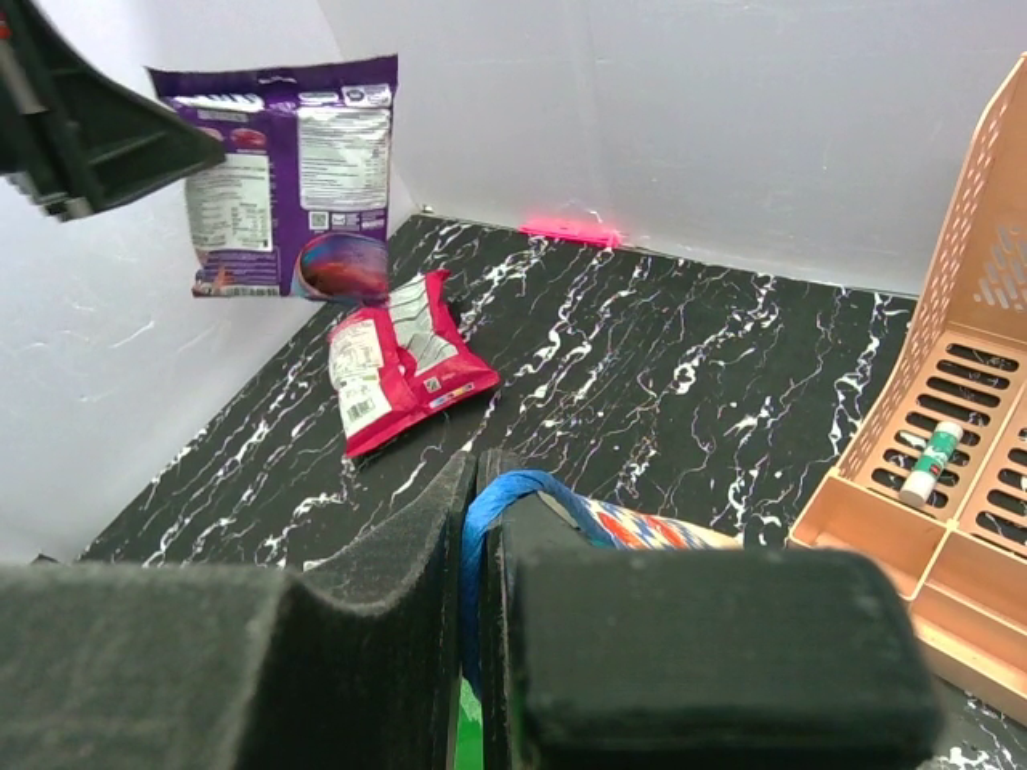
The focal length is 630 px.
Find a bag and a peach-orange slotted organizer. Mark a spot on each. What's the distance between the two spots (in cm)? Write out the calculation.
Bag: pixel (291, 215), depth ≈ 39.0 cm
Peach-orange slotted organizer: pixel (953, 554), depth ≈ 41.9 cm
Difference in the image plane ≈ 48.6 cm
Depth difference = 41.9 - 39.0 = 2.9 cm
Distance = √(difference in the image plane² + depth difference²) = √(48.6² + 2.9²) = 48.7 cm
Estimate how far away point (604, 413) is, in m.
0.68
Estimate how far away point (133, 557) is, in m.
0.74
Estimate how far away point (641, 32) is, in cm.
64.5
